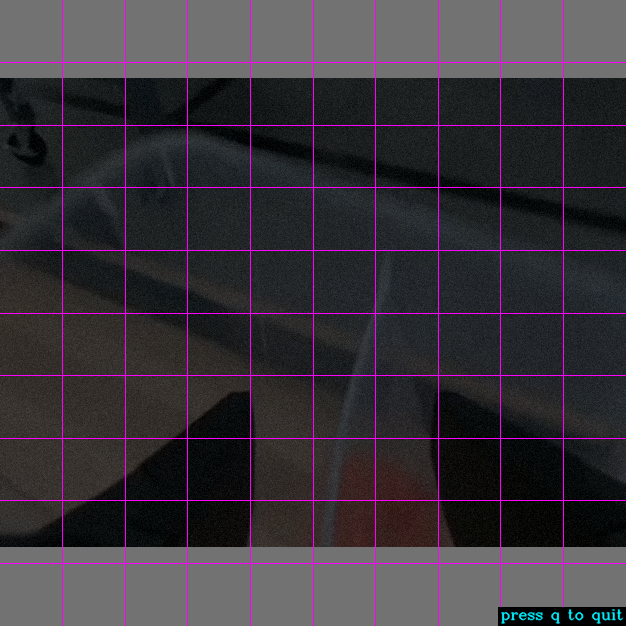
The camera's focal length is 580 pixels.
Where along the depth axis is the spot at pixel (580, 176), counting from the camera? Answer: About 59.4 inches.
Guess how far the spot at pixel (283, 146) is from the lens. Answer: About 69.6 inches.
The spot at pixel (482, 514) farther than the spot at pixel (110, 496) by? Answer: About 0.8 inches.
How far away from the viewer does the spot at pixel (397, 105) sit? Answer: About 72.2 inches.
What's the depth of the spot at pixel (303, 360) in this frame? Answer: About 14.2 inches.
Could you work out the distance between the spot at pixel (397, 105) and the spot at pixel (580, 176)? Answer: About 24.1 inches.
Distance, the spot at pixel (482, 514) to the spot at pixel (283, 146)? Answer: About 69.6 inches.
